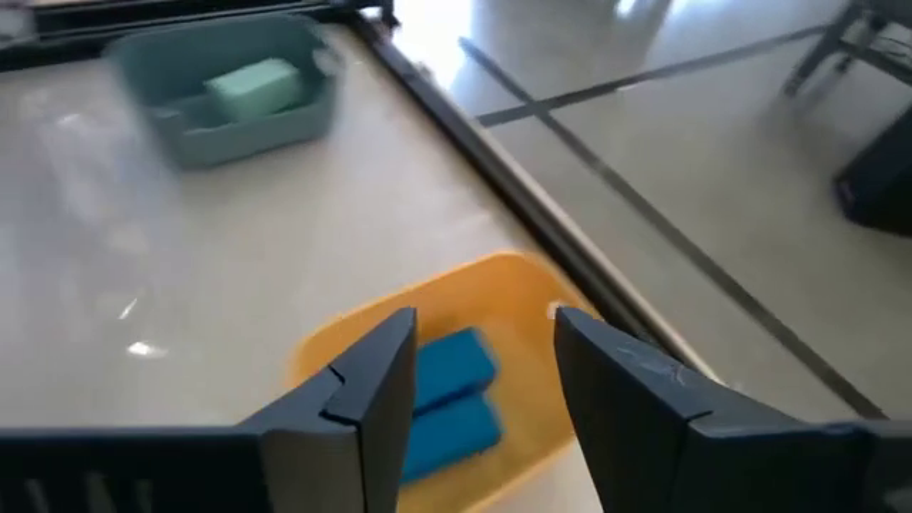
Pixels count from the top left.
For the TCP to reach the pale mint block located at (257, 86), what translation is needed in the TCP frame, in millimeters?
left 168, up 52 and forward 295
